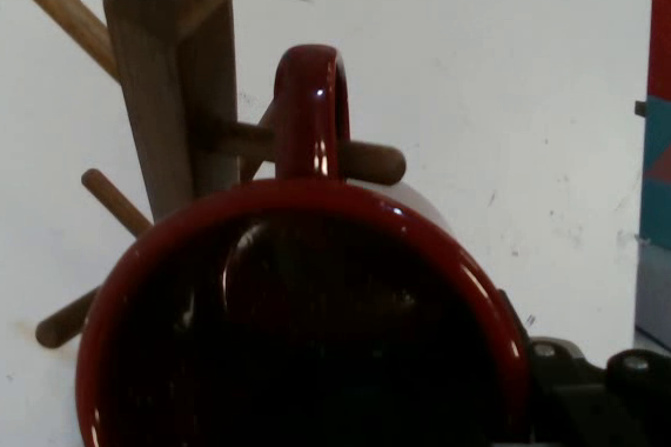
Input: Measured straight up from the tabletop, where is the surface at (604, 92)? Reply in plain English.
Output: Its height is 0.000 metres.
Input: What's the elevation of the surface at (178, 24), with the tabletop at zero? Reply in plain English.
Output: It's 0.325 metres up.
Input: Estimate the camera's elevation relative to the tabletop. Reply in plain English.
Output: It's 0.444 metres up.
